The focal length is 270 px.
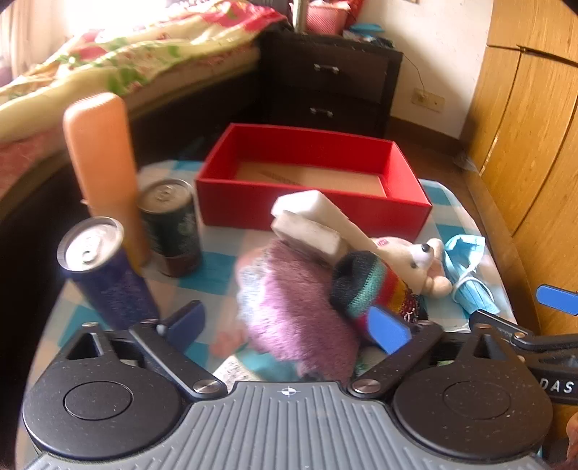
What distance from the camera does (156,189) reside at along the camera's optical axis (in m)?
0.229

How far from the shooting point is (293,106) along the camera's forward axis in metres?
1.016

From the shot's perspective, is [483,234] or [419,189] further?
[483,234]

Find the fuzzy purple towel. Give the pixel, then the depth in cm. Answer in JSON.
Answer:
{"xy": [296, 311], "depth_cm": 15.0}

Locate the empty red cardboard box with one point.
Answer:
(313, 182)

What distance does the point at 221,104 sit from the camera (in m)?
0.784

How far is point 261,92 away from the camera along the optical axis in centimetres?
100.6

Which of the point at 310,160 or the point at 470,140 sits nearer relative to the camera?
the point at 310,160

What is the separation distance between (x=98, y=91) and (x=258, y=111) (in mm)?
829

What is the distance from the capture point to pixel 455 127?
1.135m

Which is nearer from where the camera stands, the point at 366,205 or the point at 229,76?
the point at 366,205

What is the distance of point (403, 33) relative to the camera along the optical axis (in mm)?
914

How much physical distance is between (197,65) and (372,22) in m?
0.952

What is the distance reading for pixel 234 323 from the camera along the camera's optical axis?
24.3 cm

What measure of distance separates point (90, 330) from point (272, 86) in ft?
3.698

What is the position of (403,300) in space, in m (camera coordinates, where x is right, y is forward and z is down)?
(0.082, 0.177, 0.040)

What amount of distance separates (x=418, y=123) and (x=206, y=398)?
151.8 centimetres

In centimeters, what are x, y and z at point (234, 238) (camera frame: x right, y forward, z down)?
(-6.5, 32.1, -0.8)

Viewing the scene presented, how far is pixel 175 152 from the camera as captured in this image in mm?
652
